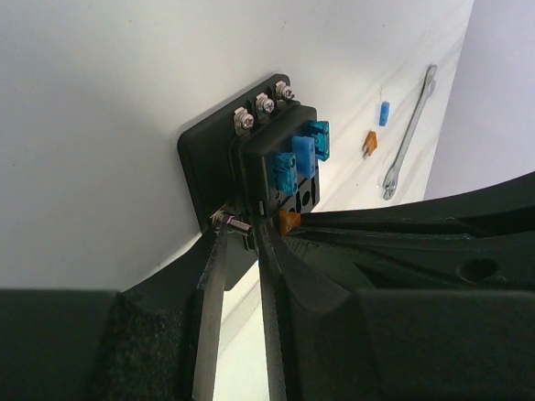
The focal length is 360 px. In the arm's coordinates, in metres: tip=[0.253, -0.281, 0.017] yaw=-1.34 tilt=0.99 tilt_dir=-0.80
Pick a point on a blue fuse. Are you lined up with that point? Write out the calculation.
Blue fuse: at (303, 145)
Going straight down, the gripper lands at: (225, 226)
Error right in the picture ~ 0.020 m
Error up in the picture ~ 0.034 m
Picture right, in the arm's axes = (cos(yaw), sin(yaw)) = (cos(-1.34), sin(-1.34)) = (0.229, -0.973)
Picture up, in the arm's axes = (-sin(yaw), cos(yaw)) = (0.973, 0.229)
Move = error right * picture right + error up * picture up = 0.020 * (0.229, -0.973) + 0.034 * (0.973, 0.229) = (0.038, -0.012) m
Goal = tip + move = (0.253, -0.281) + (0.038, -0.012) = (0.291, -0.293) m
Distance to move = sqrt(0.038**2 + (-0.012)**2) = 0.040 m
Lined up (within 0.02 m)? 0.040 >= 0.02, so no
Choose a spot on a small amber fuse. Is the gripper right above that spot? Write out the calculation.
Small amber fuse: at (371, 144)
Going straight down, the gripper lands at: (225, 226)
Error right in the picture ~ 0.194 m
Error up in the picture ~ -0.016 m (as if seen from straight overhead; perspective puts the point's pixel above the landing spot)
Picture right, in the arm's axes = (cos(yaw), sin(yaw)) = (cos(-1.34), sin(-1.34)) = (0.229, -0.973)
Picture up, in the arm's axes = (-sin(yaw), cos(yaw)) = (0.973, 0.229)
Move = error right * picture right + error up * picture up = 0.194 * (0.229, -0.973) + (-0.016) * (0.973, 0.229) = (0.029, -0.192) m
Goal = tip + move = (0.253, -0.281) + (0.029, -0.192) = (0.282, -0.473) m
Distance to move = sqrt(0.029**2 + (-0.192)**2) = 0.194 m
Lined up (within 0.02 m)? 0.194 >= 0.02, so no
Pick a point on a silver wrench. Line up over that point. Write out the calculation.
Silver wrench: at (391, 178)
Going straight down, the gripper lands at: (225, 226)
Error right in the picture ~ 0.277 m
Error up in the picture ~ -0.076 m (as if seen from straight overhead; perspective puts the point's pixel above the landing spot)
Picture right, in the arm's axes = (cos(yaw), sin(yaw)) = (cos(-1.34), sin(-1.34)) = (0.229, -0.973)
Picture up, in the arm's axes = (-sin(yaw), cos(yaw)) = (0.973, 0.229)
Move = error right * picture right + error up * picture up = 0.277 * (0.229, -0.973) + (-0.076) * (0.973, 0.229) = (-0.011, -0.287) m
Goal = tip + move = (0.253, -0.281) + (-0.011, -0.287) = (0.242, -0.568) m
Distance to move = sqrt((-0.011)**2 + (-0.287)**2) = 0.287 m
Lined up to begin with (within 0.02 m)? 0.287 >= 0.02, so no
